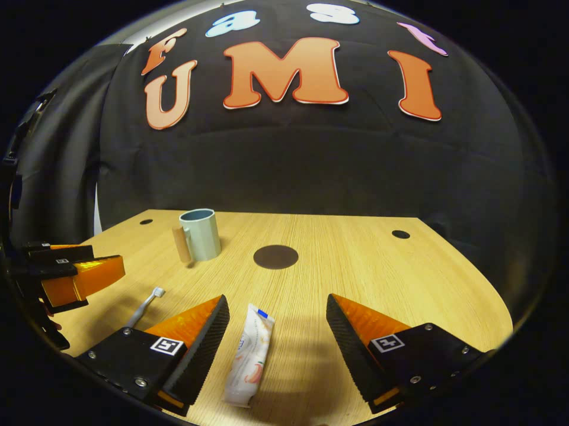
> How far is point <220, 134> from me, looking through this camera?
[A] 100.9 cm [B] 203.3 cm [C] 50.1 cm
[C] 50.1 cm
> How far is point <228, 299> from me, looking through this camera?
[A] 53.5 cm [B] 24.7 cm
[B] 24.7 cm
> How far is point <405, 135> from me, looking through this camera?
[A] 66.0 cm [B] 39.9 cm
[B] 39.9 cm
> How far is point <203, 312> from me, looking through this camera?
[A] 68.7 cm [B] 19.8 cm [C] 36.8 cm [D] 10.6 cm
[D] 10.6 cm
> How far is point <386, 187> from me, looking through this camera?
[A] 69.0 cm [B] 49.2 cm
[B] 49.2 cm
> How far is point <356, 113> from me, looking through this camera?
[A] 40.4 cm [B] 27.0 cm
[A] 40.4 cm
